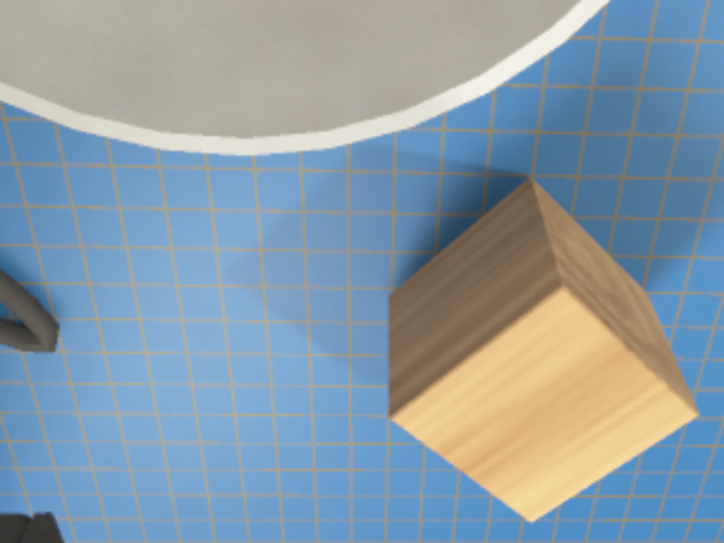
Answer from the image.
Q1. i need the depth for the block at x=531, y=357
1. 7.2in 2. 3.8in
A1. 1.

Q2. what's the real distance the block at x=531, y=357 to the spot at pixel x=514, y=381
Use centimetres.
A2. 0.7cm

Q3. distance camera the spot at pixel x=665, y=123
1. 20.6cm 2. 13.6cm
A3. 1.

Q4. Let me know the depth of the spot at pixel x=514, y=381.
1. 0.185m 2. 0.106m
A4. 1.

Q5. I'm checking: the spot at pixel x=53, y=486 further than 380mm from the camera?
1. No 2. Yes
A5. 1.

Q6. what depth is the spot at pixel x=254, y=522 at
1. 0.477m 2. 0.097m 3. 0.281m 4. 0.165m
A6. 3.

